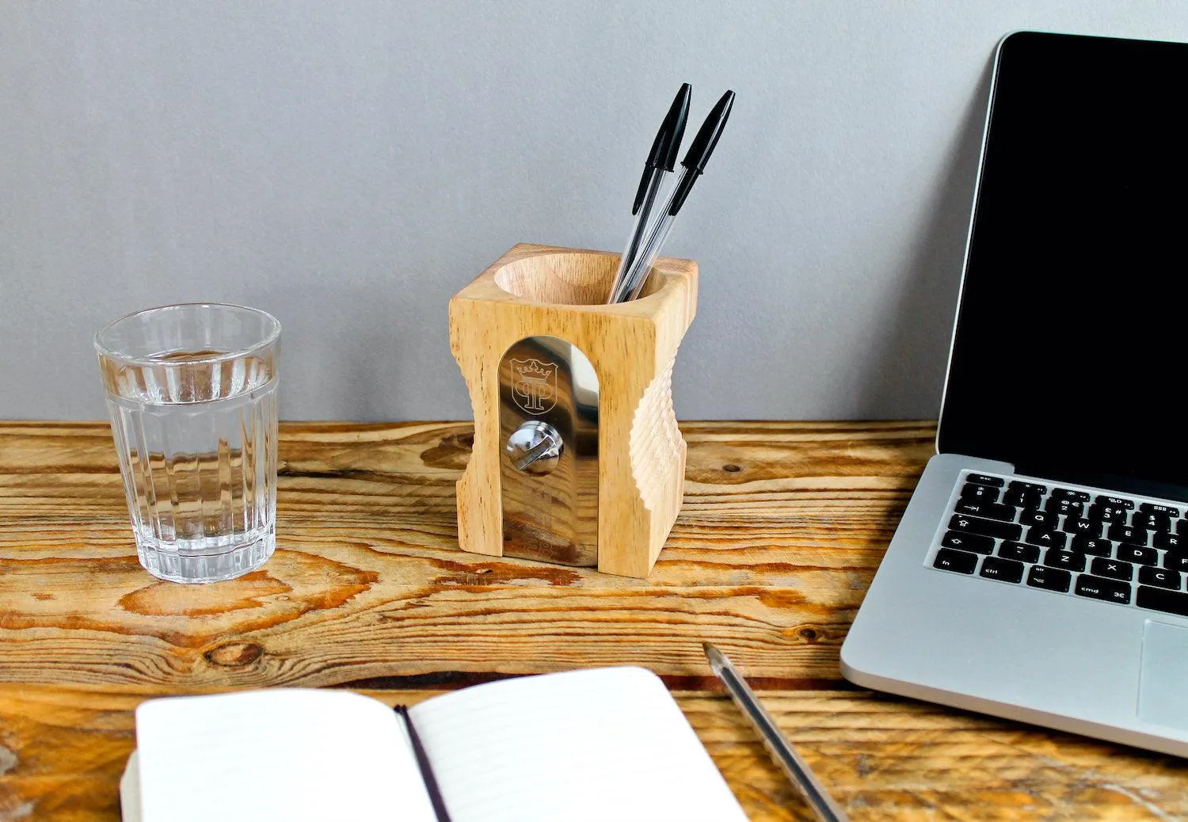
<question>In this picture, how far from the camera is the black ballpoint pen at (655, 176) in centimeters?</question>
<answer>66.4</answer>
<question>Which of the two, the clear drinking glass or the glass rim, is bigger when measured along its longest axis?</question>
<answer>clear drinking glass</answer>
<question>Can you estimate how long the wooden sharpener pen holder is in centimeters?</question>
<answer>12.3</answer>
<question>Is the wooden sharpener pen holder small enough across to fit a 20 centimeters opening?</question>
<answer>yes</answer>
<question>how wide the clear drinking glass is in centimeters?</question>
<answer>6.3</answer>
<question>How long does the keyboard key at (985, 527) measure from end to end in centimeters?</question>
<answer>2.9</answer>
